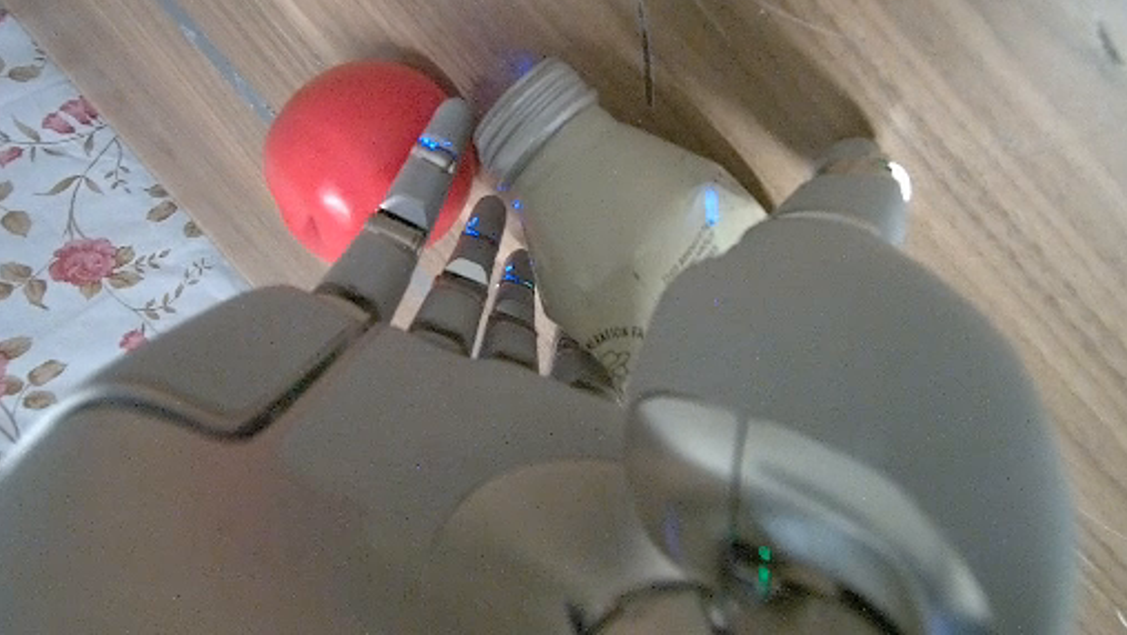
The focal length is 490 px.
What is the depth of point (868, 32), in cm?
11.0
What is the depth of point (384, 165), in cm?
15.1
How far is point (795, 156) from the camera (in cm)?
13.0
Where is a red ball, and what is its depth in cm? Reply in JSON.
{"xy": [353, 121], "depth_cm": 15.3}
